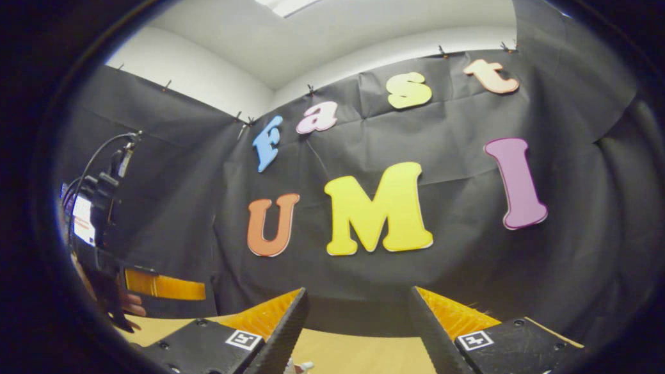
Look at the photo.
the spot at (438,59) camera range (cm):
75.3
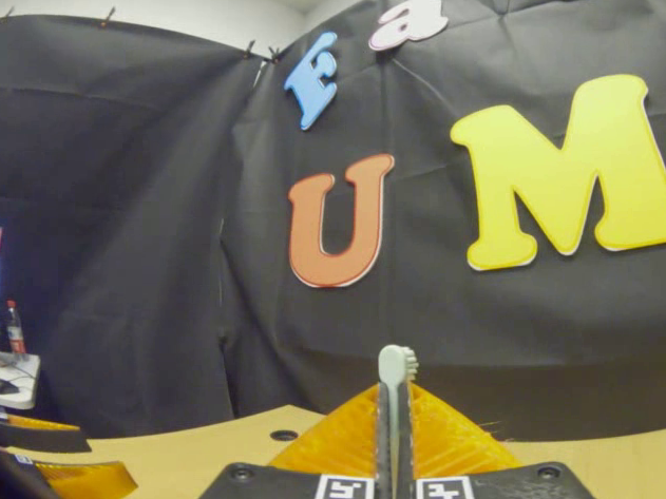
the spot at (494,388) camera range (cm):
42.1
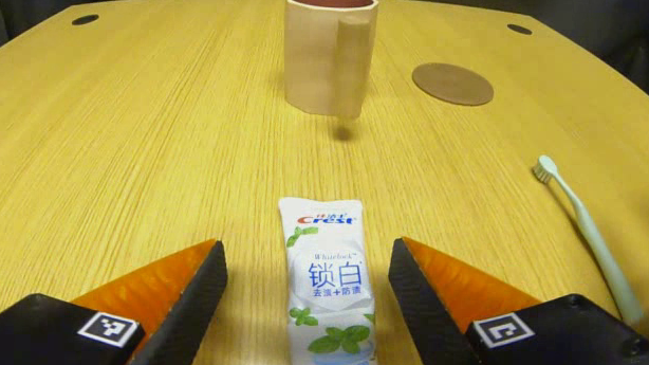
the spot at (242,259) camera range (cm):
17.6
